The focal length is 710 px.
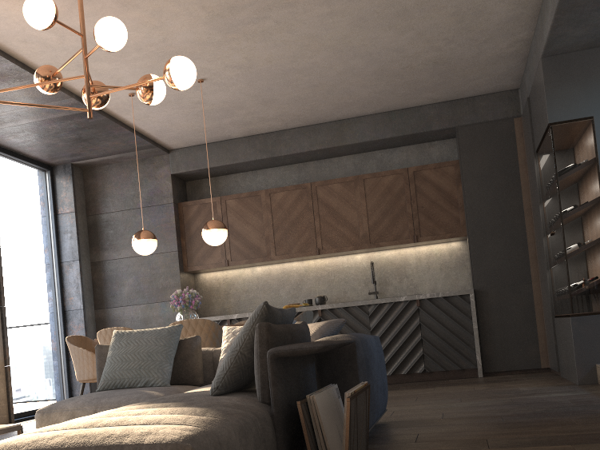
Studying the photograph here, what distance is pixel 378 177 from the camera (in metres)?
8.32

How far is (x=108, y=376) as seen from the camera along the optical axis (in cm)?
448

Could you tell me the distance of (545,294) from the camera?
23.8 feet

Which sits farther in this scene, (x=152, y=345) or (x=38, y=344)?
(x=38, y=344)

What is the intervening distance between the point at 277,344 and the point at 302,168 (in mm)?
5988

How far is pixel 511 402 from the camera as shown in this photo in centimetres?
505

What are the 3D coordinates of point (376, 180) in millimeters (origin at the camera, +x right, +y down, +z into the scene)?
(878, -504, 8314)

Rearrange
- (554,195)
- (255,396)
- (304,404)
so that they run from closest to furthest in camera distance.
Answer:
1. (304,404)
2. (255,396)
3. (554,195)

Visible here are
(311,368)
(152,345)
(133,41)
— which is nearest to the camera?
(311,368)

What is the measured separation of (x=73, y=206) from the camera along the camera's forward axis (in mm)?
8606

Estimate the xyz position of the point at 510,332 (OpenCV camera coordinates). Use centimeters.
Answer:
(225, 115, 761)

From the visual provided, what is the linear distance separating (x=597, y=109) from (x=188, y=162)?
4.61m

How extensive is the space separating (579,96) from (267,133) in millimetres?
3599

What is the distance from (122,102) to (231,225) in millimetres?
2200

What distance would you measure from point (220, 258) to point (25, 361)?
2570 mm

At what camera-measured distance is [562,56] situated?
6227 millimetres

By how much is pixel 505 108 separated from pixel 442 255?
1742 millimetres

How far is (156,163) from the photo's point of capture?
346 inches

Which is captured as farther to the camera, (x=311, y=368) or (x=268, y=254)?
(x=268, y=254)

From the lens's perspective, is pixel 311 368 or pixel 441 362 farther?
pixel 441 362

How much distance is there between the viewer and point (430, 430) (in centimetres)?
403

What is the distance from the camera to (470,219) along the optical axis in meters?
7.87

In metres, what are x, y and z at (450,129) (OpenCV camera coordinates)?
(1.67, -1.04, 8.16)
